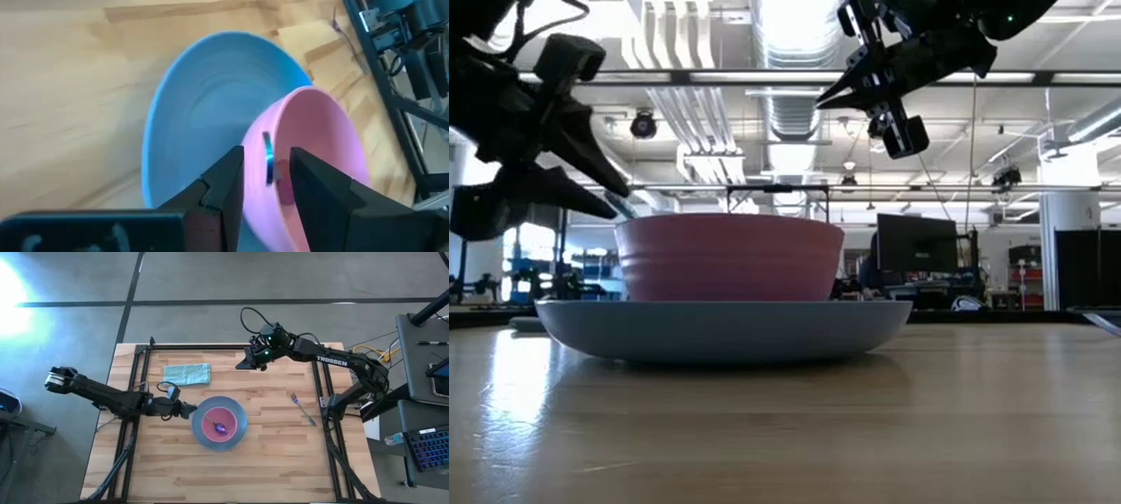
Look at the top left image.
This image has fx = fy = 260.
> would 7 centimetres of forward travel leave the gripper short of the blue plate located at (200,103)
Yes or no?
yes
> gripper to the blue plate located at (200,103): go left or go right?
left
